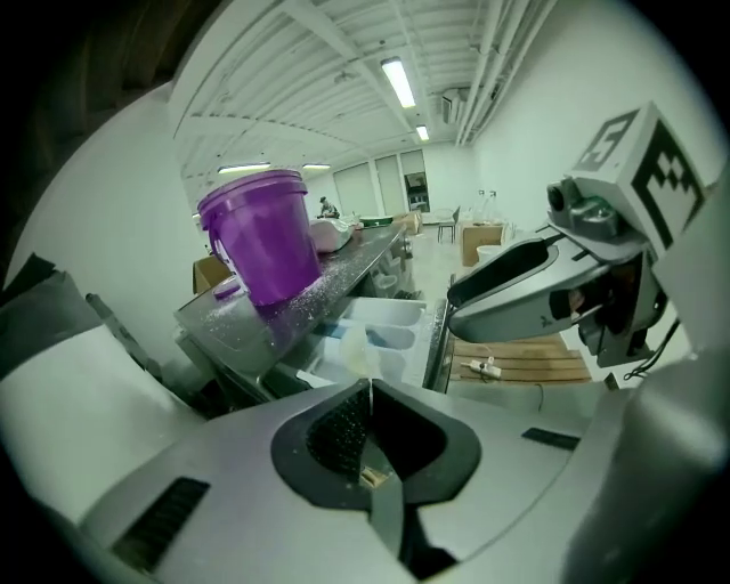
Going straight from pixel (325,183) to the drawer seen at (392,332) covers 5.68 m.
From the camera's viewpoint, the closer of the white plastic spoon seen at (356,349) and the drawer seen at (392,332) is the white plastic spoon.
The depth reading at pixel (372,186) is 4.49 m.
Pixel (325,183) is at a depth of 4.59 m.
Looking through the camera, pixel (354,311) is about 0.27 m away.
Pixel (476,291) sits 0.14 m from the camera.
